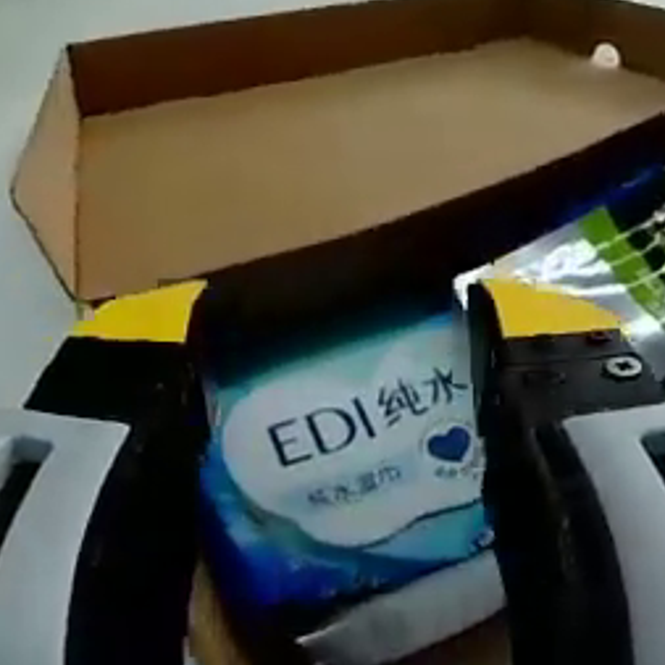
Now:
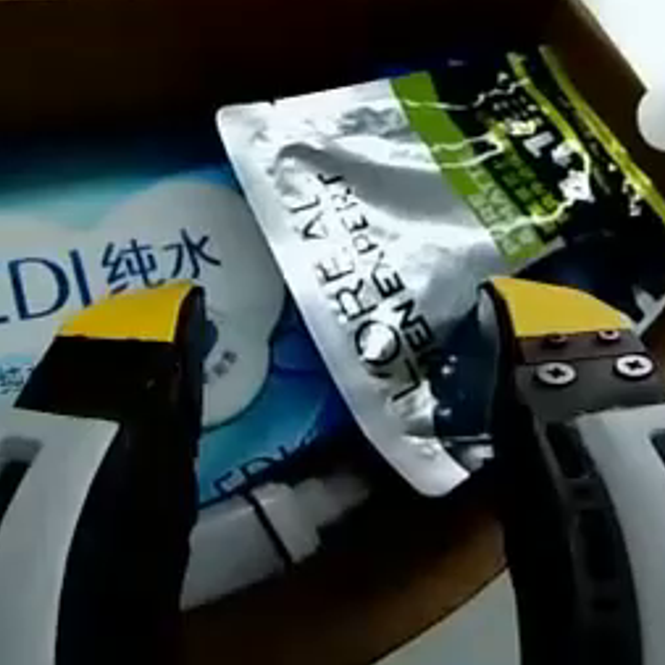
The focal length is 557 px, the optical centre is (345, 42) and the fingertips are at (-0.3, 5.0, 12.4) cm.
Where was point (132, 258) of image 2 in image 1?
[401, 396]
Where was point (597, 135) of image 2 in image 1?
out of view
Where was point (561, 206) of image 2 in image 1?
out of view
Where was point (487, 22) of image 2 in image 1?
[647, 147]
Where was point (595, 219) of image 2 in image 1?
out of view
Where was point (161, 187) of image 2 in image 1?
[410, 336]
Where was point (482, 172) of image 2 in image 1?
[656, 281]
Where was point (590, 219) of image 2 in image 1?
out of view
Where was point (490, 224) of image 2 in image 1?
[661, 319]
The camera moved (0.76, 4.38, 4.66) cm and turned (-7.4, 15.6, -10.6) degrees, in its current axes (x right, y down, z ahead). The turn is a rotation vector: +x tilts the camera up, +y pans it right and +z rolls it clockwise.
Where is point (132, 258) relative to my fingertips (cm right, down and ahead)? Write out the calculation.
Match in image 1: (401, 396)
Lens distortion: too large to triangulate
Depth ~ 13.8 cm
Right of the camera ~ -5.9 cm
Down from the camera ~ 6.0 cm
From the fingertips = (right, down, depth) - fingertips = (-5.9, 6.0, 13.8) - (-0.3, 5.0, 12.4) = (-5.6, 1.0, 1.4) cm
Would closing now pinch that exact spot? no
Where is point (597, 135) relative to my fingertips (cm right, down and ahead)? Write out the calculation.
Match in image 1: out of view, so can't triangulate
Depth ~ 21.2 cm
Right of the camera ~ 10.5 cm
Down from the camera ~ 3.9 cm
From the fingertips = (right, down, depth) - fingertips = (10.5, 3.9, 21.2) - (-0.3, 5.0, 12.4) = (10.8, -1.1, 8.8) cm
Would closing now pinch that exact spot? no
